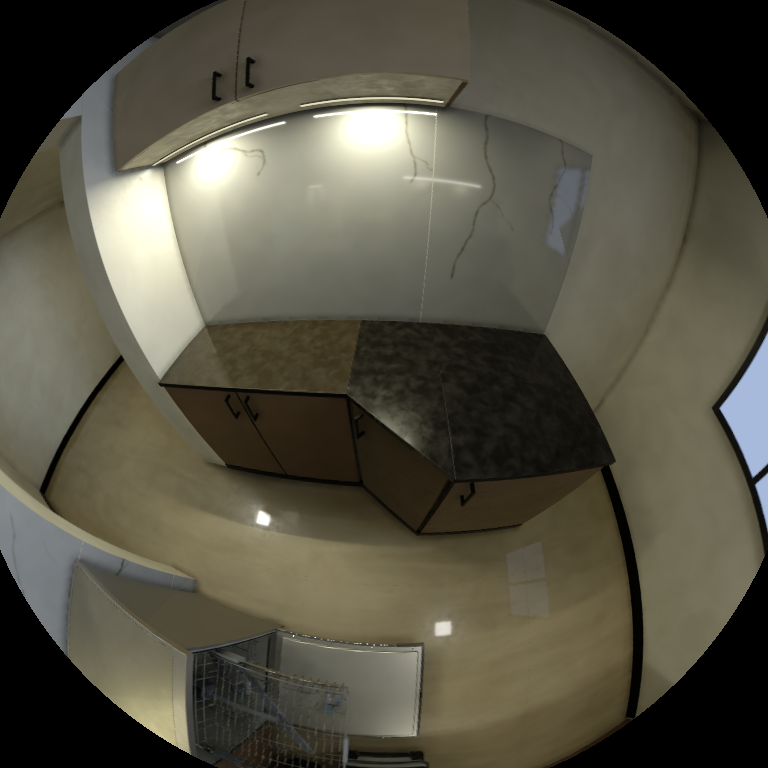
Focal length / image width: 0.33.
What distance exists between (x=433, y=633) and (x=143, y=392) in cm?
330.0

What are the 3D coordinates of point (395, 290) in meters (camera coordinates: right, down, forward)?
(0.050, -0.405, 1.040)

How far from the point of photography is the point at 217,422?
1.030 metres

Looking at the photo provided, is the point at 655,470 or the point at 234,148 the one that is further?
the point at 655,470

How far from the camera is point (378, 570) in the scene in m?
1.059

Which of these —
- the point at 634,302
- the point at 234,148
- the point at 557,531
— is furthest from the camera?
the point at 557,531

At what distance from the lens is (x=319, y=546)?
1140 millimetres

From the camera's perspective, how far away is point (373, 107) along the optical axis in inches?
19.35

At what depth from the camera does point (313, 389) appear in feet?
2.724

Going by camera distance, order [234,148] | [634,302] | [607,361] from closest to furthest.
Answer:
[234,148]
[634,302]
[607,361]

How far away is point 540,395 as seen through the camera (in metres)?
0.822

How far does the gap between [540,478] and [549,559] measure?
37.32 inches

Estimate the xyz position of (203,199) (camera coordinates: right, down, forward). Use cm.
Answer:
(-78.9, -80.7, 68.7)

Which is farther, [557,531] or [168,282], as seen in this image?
[557,531]

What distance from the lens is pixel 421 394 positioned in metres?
0.822

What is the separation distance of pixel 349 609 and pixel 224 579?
725 mm

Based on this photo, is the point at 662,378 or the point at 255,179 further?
the point at 662,378

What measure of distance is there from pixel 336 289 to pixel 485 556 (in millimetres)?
1570

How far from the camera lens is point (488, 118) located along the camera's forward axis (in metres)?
0.478

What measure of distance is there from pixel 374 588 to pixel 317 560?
1.100 ft

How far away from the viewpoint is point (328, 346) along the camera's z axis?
100.2cm

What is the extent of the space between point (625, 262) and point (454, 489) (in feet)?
4.599

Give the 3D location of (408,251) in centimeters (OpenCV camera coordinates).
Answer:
(9.8, -53.1, 91.1)
